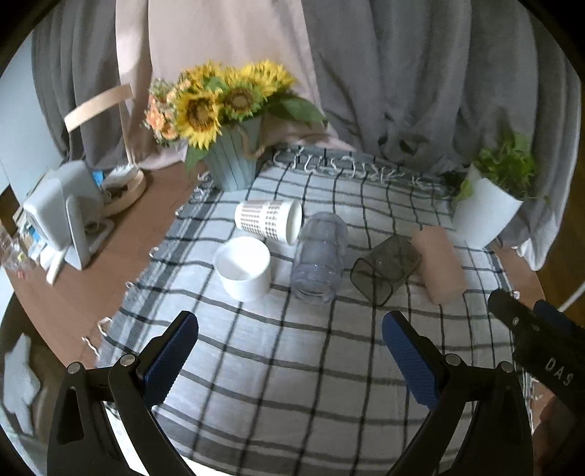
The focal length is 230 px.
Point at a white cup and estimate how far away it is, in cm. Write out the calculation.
Position in the image: (242, 260)
Endpoints: (231, 239), (260, 296)
Span in pixels = √((260 - 231)² + (296 - 239)²) = 64 px
True span ≈ 8.1 cm
Distance from the camera = focal length · true span / span in pixels = 230 · 8.1 / 64 = 29.1 cm
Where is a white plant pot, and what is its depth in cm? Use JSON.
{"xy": [478, 209], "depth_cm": 31.2}
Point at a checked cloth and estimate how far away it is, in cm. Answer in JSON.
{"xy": [285, 385], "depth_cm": 21.8}
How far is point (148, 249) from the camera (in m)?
0.351
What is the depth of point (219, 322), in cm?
26.8
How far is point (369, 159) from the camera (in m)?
0.487
